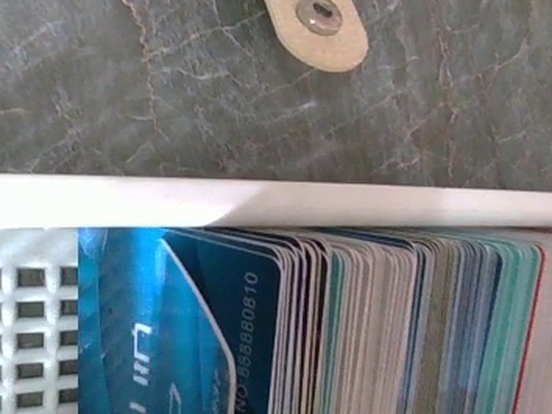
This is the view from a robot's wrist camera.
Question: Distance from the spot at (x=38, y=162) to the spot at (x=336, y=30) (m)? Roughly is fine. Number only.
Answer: 0.07

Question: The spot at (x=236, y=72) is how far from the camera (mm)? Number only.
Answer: 151

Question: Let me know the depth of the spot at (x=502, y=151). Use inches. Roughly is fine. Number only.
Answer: 8

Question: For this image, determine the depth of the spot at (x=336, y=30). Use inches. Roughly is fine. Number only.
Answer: 5

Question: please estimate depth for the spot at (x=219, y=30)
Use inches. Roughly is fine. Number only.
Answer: 6

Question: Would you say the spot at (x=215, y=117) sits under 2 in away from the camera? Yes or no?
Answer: No.

